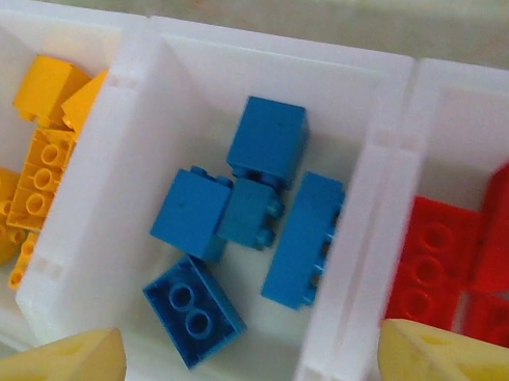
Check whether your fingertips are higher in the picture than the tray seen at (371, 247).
no
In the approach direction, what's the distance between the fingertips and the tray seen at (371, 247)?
5.0 centimeters
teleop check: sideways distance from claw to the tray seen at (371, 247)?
right by 4.3 centimeters
